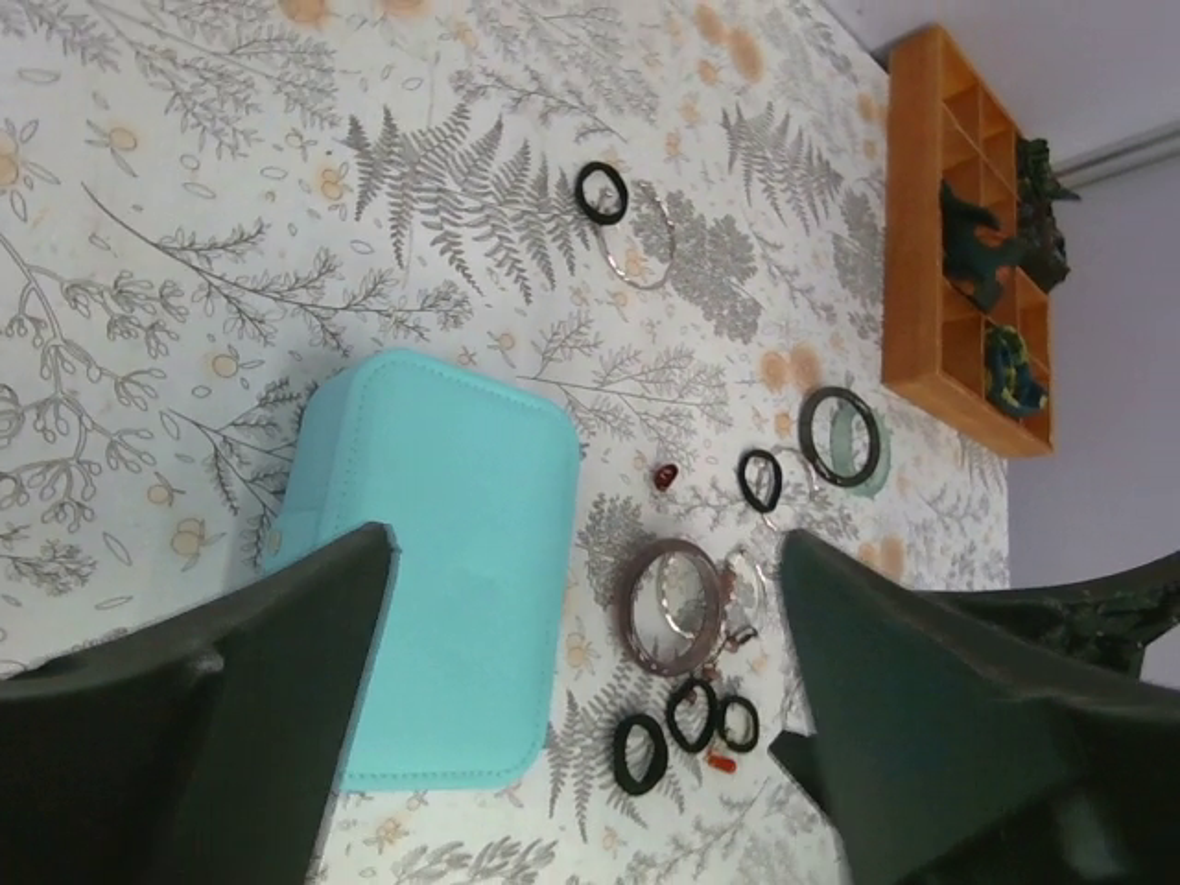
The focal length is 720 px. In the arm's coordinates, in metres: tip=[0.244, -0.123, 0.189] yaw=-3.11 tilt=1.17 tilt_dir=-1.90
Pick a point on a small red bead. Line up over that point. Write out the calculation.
Small red bead: pixel (670, 471)
Going straight down, the gripper lands at: (291, 554)
Offset right in the image ~ 0.210 m
Offset up in the image ~ 0.050 m
Image right, in the arm's axes = (cos(yaw), sin(yaw)) = (cos(-3.11), sin(-3.11)) = (-1.000, -0.032)
Image up, in the arm's axes = (-sin(yaw), cos(yaw)) = (0.032, -1.000)
Move = offset right * image right + offset up * image up = 0.210 * (-1.000, -0.032) + 0.050 * (0.032, -1.000) = (-0.208, -0.057) m
Target = tip + move = (0.244, -0.123) + (-0.208, -0.057) = (0.036, -0.180) m
Distance to move = sqrt((-0.208)**2 + (-0.057)**2) = 0.216 m
Lined up before moving (within 0.02 m)? 0.216 >= 0.02, so no
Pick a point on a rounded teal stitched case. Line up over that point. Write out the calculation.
Rounded teal stitched case: pixel (415, 443)
Going straight down, the gripper lands at: (291, 554)
Offset right in the image ~ 0.024 m
Offset up in the image ~ 0.040 m
Image right, in the arm's axes = (cos(yaw), sin(yaw)) = (cos(-3.11), sin(-3.11)) = (-1.000, -0.032)
Image up, in the arm's axes = (-sin(yaw), cos(yaw)) = (0.032, -1.000)
Move = offset right * image right + offset up * image up = 0.024 * (-1.000, -0.032) + 0.040 * (0.032, -1.000) = (-0.023, -0.041) m
Target = tip + move = (0.244, -0.123) + (-0.023, -0.041) = (0.221, -0.164) m
Distance to move = sqrt((-0.023)**2 + (-0.041)**2) = 0.047 m
Lined up before moving (within 0.02 m)? 0.047 >= 0.02, so no
